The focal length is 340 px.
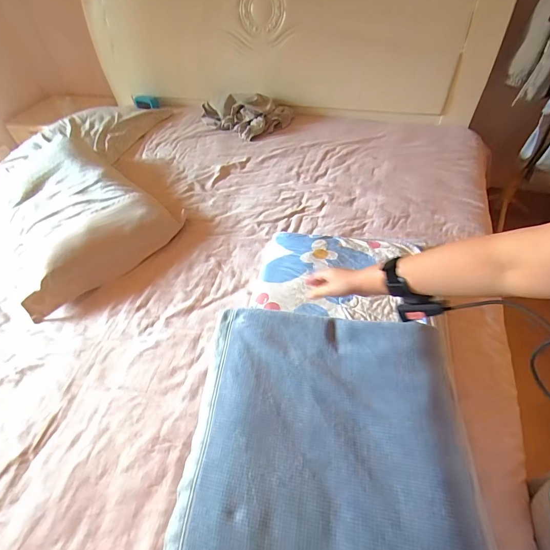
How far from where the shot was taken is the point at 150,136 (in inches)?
56.34

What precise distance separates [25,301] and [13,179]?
0.594 meters

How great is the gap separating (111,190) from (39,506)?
2.790 feet

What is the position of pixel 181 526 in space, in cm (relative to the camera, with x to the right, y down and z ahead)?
(-14.4, 38.4, 51.6)

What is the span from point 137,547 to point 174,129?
1.436 m

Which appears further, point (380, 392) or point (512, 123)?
point (512, 123)

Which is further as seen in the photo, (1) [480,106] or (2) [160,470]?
(1) [480,106]

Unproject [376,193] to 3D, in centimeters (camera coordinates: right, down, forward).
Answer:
(34.4, -27.9, 114.8)

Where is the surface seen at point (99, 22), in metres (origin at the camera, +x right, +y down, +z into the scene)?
(-0.781, -1.129, 1.445)

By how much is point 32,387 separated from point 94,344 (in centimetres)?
15.1

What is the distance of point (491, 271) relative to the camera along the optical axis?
1.309 ft

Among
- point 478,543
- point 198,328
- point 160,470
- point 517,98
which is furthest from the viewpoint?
point 517,98

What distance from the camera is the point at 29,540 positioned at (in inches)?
22.31

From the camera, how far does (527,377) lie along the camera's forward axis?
1.041 metres

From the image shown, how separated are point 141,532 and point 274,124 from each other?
4.621 ft

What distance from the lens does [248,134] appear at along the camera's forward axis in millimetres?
1397

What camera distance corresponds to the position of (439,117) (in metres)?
1.343

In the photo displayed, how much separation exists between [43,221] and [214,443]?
0.883 meters

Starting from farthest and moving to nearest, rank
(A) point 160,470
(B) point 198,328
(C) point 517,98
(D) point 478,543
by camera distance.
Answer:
(C) point 517,98 → (B) point 198,328 → (A) point 160,470 → (D) point 478,543

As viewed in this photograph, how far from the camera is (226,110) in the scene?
1.483 m

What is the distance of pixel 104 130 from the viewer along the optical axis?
4.653ft

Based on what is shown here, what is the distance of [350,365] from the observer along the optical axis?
2.088 ft

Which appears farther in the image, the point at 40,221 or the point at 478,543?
the point at 40,221
